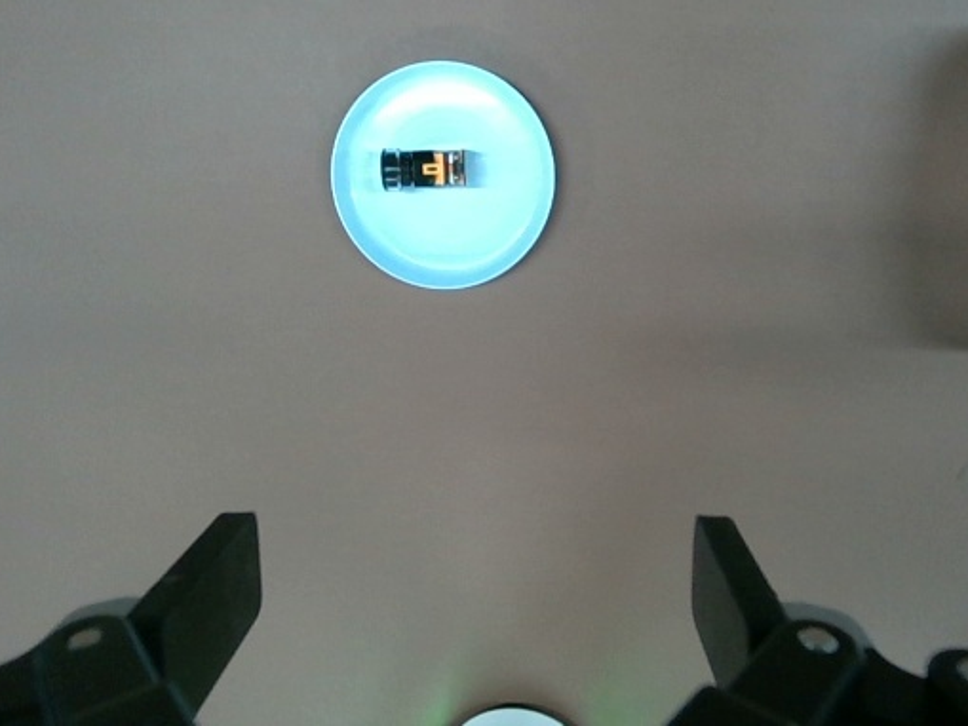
Input: need width of the pale blue plate near 442,244
(Unit: inches) Round it. Format: JSON
Output: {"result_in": 7}
Input: Distance, the orange switch near 428,170 to the pale blue plate near 442,244 (inches)? Round it. Format: JSON
Output: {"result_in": 3}
